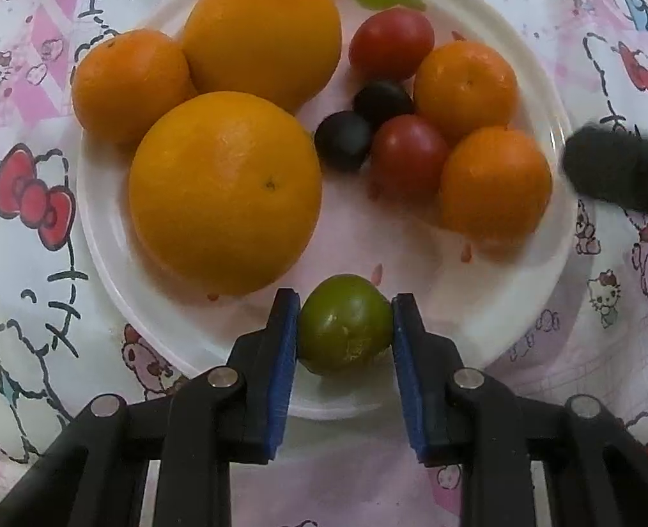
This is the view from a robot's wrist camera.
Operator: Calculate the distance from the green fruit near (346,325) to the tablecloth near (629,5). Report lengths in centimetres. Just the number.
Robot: 27.3
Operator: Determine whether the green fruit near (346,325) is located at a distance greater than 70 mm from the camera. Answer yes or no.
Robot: Yes.
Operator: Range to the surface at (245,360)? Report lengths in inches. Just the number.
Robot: 3.7
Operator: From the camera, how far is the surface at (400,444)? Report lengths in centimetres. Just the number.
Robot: 14.9
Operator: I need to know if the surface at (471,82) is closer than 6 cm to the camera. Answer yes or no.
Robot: No.
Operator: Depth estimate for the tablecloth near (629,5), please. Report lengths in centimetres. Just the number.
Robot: 15.9
